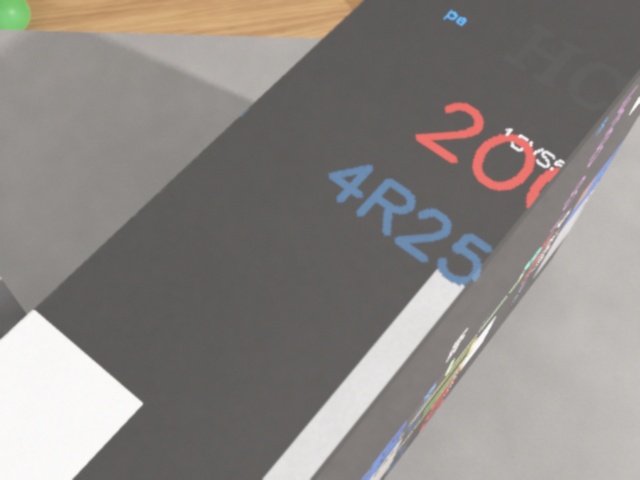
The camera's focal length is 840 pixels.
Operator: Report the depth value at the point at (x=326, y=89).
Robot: 0.180 meters
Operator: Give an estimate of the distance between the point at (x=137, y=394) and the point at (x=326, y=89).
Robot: 0.075 meters
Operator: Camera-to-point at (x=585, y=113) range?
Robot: 0.179 meters
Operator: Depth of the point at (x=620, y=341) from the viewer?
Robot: 0.334 meters
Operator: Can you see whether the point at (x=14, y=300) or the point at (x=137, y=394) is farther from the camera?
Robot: the point at (x=14, y=300)
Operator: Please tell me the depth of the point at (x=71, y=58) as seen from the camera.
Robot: 0.393 meters
